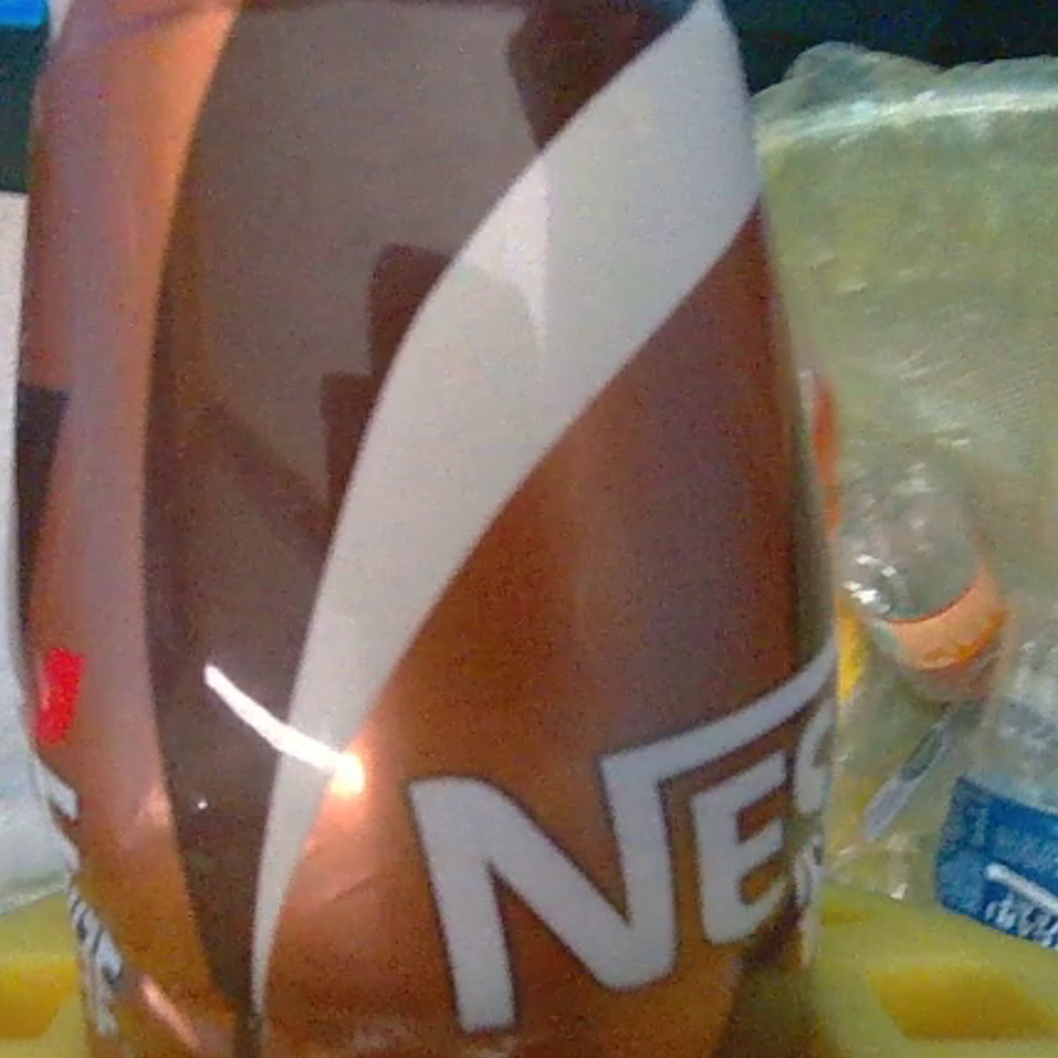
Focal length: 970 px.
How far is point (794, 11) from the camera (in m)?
0.42
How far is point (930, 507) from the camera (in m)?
0.36
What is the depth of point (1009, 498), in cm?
36.2
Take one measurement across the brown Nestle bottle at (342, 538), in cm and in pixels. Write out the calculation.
Physical span ≈ 5.1 cm
Edges: (21, 538), (816, 538)
Span in pixels = 816 − 21 = 795 px
